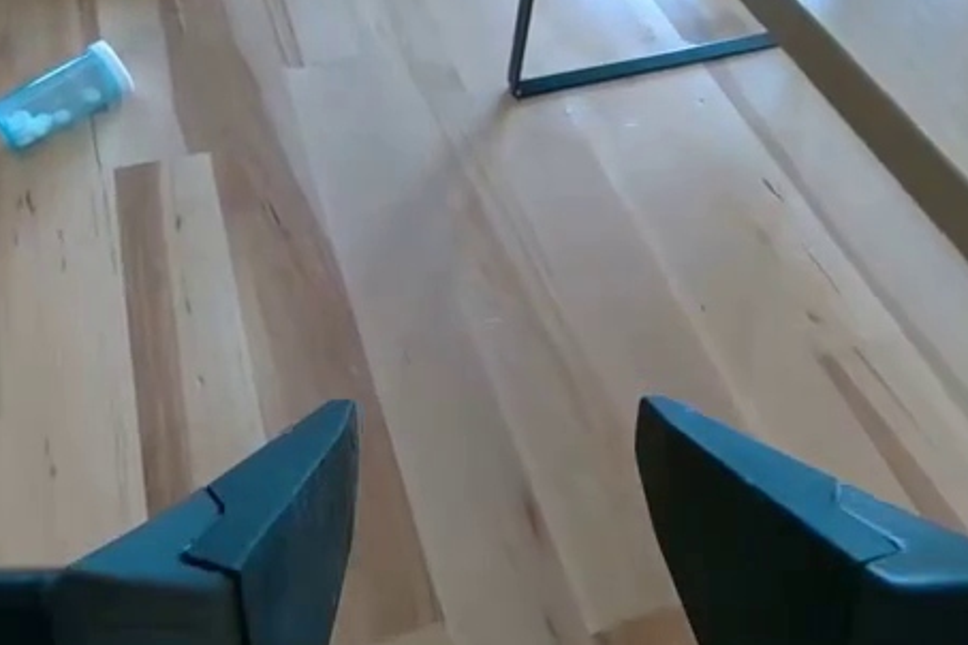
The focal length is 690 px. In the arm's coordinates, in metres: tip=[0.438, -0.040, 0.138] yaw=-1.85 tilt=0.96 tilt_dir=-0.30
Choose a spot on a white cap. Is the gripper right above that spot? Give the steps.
White cap: at (99, 48)
Spot straight below the gripper: (462, 607)
Gap right in the picture ~ -0.170 m
Gap up in the picture ~ 0.237 m
Picture right, in the arm's axes = (cos(yaw), sin(yaw)) = (cos(-1.85), sin(-1.85)) = (-0.276, -0.961)
Picture up, in the arm's axes = (-sin(yaw), cos(yaw)) = (0.961, -0.276)
Move = gap right * picture right + gap up * picture up = -0.170 * (-0.276, -0.961) + 0.237 * (0.961, -0.276) = (0.275, 0.098) m
New position = tip + move = (0.438, -0.040) + (0.275, 0.098) = (0.713, 0.058) m
Length of the move = sqrt(0.275**2 + 0.098**2) = 0.292 m
Lined up (within 0.02 m)? 0.292 >= 0.02, so no
